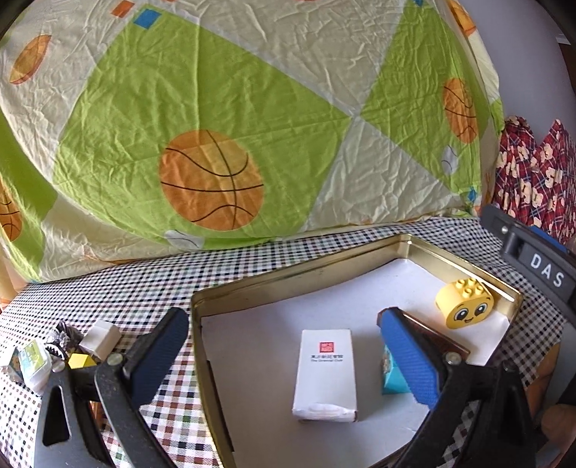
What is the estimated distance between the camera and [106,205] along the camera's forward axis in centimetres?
30.2

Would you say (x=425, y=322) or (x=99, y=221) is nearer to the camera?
(x=425, y=322)

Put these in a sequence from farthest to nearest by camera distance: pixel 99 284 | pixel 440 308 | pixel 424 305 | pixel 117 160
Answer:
pixel 99 284
pixel 117 160
pixel 424 305
pixel 440 308

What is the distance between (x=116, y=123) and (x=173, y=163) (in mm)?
124

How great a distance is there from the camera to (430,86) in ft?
1.134

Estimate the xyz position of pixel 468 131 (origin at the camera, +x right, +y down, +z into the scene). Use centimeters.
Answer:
(42.8, -24.7, 38.9)

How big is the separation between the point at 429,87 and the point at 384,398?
52.7 centimetres

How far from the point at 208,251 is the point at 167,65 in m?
0.331

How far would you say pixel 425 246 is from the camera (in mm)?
273

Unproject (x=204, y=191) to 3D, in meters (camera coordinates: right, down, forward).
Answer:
(-0.124, -0.064, 0.329)

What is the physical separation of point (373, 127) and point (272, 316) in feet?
1.115

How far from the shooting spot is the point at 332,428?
0.385 feet

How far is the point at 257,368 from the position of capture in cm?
17.5

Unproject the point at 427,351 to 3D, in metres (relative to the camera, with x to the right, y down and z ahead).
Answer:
(0.054, 0.044, 0.069)

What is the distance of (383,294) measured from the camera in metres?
0.252

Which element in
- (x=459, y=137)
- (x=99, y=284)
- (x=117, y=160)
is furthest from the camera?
(x=459, y=137)

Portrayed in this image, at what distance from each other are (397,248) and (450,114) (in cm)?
36.5

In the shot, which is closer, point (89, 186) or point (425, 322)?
point (425, 322)

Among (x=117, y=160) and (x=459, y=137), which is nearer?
(x=117, y=160)

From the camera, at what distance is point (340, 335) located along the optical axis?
0.173 m

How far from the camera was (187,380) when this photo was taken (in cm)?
16.5

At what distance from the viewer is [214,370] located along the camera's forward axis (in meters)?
0.172

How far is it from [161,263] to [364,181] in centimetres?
38.9
